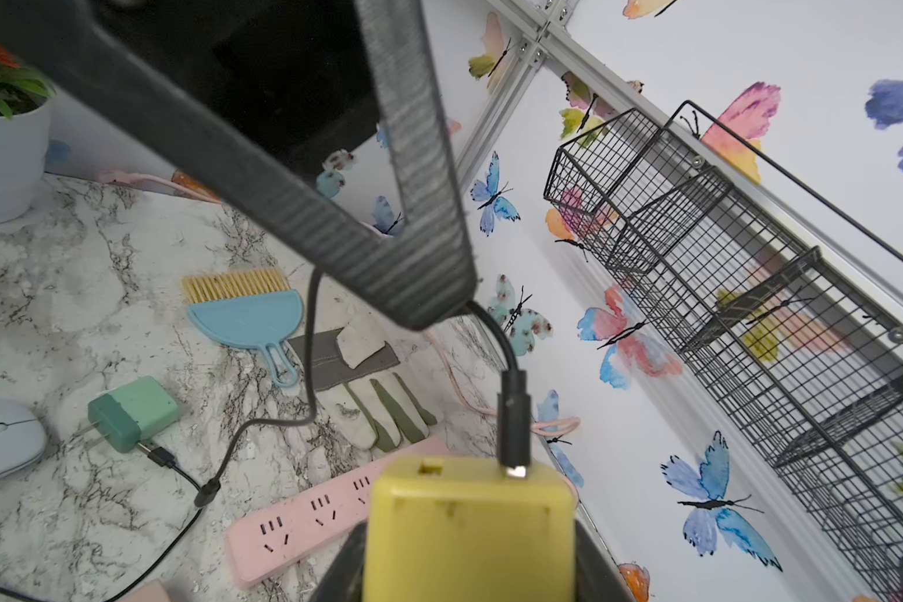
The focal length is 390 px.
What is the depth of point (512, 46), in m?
0.629
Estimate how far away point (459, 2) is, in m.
0.560
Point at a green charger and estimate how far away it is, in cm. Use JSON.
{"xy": [134, 412], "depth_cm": 31.0}
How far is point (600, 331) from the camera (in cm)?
57.0
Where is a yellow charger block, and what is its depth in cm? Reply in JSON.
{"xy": [467, 598], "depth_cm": 7.1}
